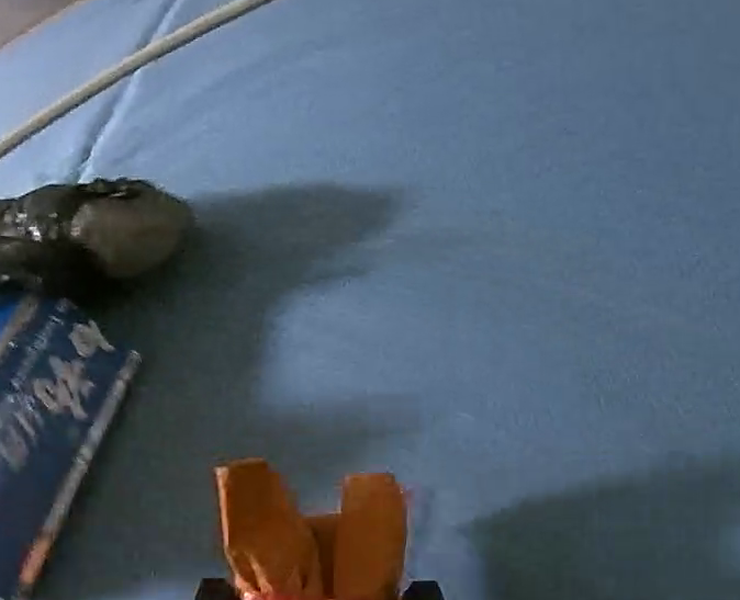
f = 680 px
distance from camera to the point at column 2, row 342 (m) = 0.17
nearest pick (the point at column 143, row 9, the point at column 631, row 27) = point at column 631, row 27
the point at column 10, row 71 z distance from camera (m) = 0.46
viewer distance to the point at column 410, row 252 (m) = 0.20
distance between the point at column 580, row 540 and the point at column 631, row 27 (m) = 0.23
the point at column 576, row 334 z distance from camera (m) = 0.17
